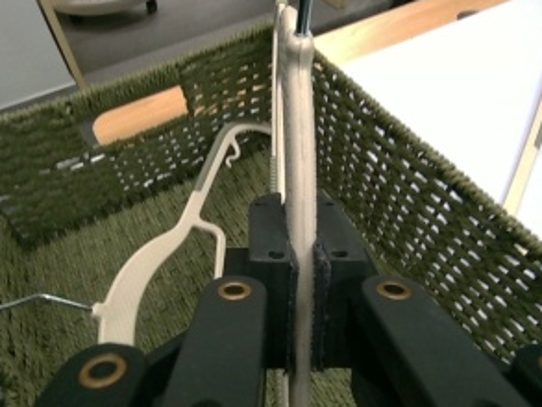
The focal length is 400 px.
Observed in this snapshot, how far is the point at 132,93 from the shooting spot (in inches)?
11.20

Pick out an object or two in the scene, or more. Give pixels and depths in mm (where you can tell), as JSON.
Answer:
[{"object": "basket", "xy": [452, 224], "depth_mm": 238}, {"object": "hanger", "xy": [298, 158]}]

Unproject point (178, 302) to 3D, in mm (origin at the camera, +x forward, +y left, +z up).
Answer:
(297, 69, -74)

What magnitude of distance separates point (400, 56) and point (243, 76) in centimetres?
25.6

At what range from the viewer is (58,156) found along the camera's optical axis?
0.934 ft

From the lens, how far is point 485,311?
24.4 cm

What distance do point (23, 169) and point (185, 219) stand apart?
0.126 meters

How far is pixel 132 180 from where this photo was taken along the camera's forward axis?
339mm

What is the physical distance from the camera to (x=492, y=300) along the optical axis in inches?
9.28

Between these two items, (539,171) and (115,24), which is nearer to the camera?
(539,171)

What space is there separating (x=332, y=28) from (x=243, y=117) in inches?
58.59

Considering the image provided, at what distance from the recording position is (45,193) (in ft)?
0.989

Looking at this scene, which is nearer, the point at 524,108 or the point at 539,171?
the point at 539,171

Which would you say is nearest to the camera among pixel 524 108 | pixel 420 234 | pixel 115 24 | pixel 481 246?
pixel 481 246

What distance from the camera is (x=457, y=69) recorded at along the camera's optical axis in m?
0.481

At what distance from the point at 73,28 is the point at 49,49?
0.570 meters

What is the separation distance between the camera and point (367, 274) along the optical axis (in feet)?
0.266

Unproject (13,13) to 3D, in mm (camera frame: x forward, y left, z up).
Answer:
(1109, 740, 546)
